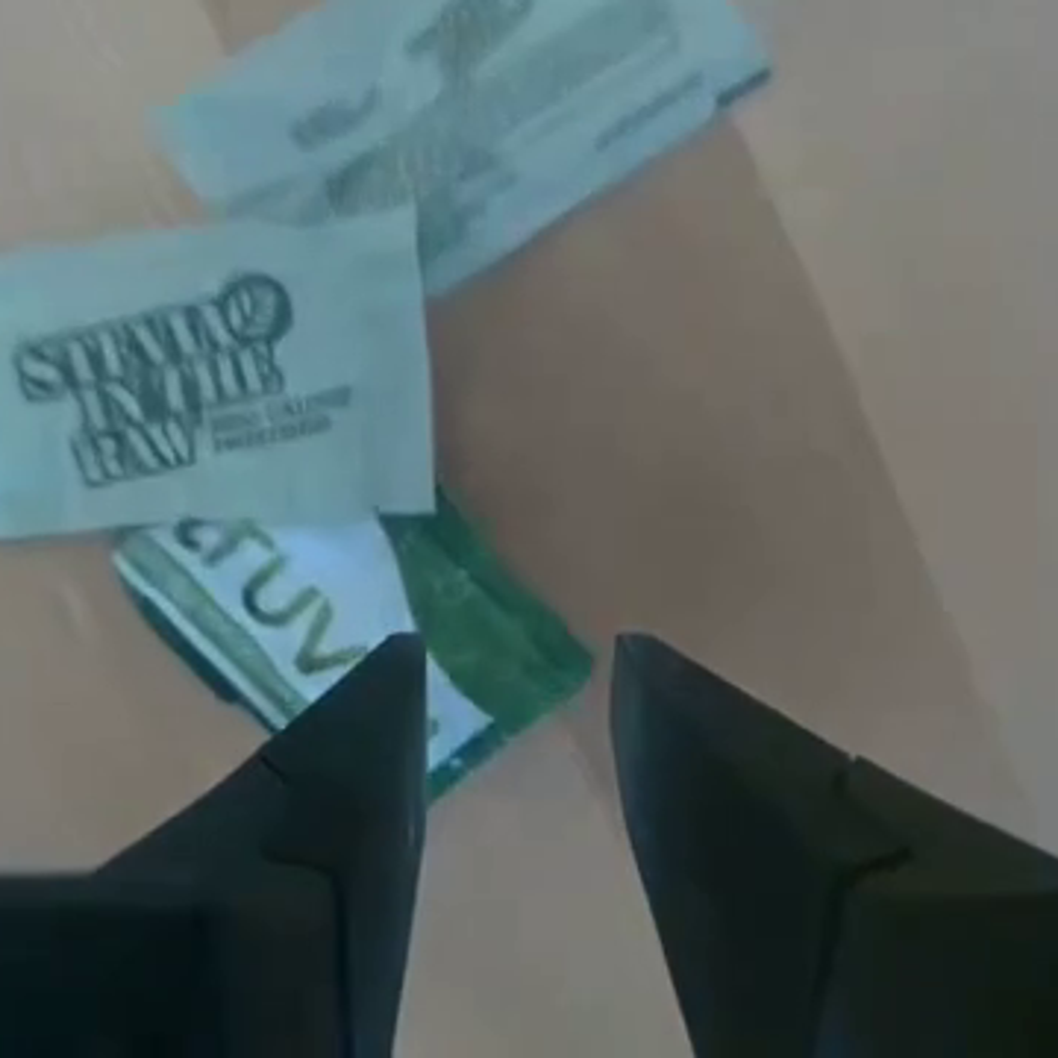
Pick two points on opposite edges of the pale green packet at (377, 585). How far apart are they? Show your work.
True size ≈ 3.6 cm
Edges: (248, 708), (458, 510)
Apparent size = sqrt((458 - 248)^2 + (708 - 510)^2) = 289 px
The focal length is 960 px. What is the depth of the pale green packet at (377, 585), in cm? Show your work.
Distance from the camera = focal length * true size / apparent size = 960 * 3.6 / 289 = 12.0 cm
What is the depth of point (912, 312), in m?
0.11
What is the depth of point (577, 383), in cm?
11.0
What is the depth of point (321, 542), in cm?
11.4
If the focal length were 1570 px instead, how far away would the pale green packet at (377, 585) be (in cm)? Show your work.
Distance from the camera = focal length * true size / apparent size = 1570 * 3.6 / 289 = 19.6 cm
